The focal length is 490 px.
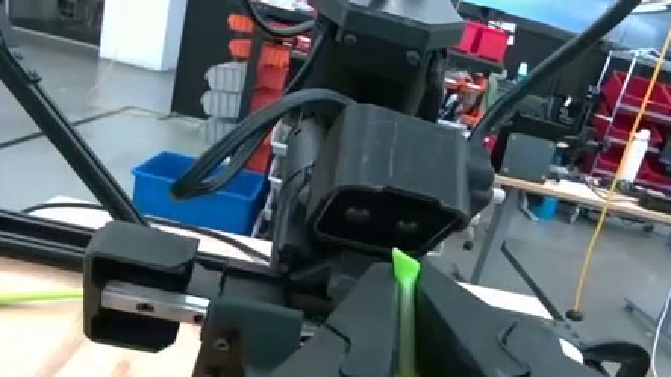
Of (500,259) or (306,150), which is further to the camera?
(500,259)

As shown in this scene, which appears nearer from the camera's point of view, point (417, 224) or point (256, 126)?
point (417, 224)

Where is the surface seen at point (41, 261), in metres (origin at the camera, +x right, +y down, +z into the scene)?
(-0.320, 0.080, 0.542)

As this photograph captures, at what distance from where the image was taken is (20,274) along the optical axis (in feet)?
1.70

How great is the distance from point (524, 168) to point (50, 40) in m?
5.51

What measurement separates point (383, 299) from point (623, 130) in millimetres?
4645

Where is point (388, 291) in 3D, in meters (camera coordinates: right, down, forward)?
(0.010, 0.019, 0.089)

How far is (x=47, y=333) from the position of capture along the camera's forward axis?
44.5cm

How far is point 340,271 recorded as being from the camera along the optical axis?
17.9cm

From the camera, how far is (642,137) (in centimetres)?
260.2

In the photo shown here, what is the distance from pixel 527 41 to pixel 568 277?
2.37 meters

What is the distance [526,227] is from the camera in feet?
12.99

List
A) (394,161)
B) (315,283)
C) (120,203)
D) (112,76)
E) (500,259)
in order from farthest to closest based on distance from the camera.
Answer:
(112,76) → (500,259) → (120,203) → (315,283) → (394,161)

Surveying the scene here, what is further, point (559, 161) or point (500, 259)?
point (500, 259)

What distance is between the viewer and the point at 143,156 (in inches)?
130.45

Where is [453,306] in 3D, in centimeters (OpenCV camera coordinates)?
(2.0, 2.0, 8.1)

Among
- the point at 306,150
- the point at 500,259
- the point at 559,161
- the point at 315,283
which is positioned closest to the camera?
the point at 315,283

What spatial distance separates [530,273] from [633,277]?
0.98 meters

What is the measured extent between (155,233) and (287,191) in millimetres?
67

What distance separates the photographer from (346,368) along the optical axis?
0.200 ft

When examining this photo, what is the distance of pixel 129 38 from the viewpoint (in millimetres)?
5285

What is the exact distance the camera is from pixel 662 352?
2.54 meters

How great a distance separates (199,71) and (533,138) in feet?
10.43
